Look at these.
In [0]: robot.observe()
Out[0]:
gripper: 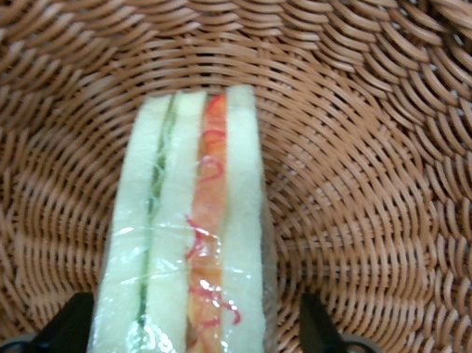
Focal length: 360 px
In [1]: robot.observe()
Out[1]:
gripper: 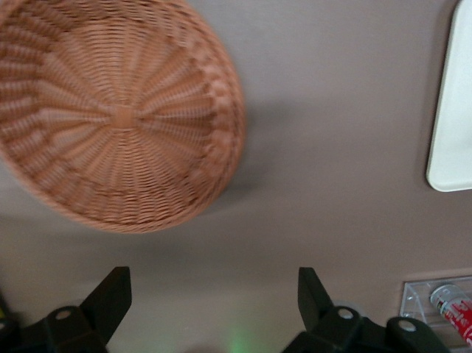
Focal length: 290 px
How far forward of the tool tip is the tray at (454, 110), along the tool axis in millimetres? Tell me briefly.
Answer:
234mm in the pointing direction.
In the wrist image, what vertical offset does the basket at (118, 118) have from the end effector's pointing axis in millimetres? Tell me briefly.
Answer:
Roughly 96mm up.
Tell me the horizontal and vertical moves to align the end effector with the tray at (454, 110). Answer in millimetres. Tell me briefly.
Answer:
301mm to the right and 108mm up, then it's aligned.
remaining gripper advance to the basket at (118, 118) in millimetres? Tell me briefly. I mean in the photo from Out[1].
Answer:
215mm or so.
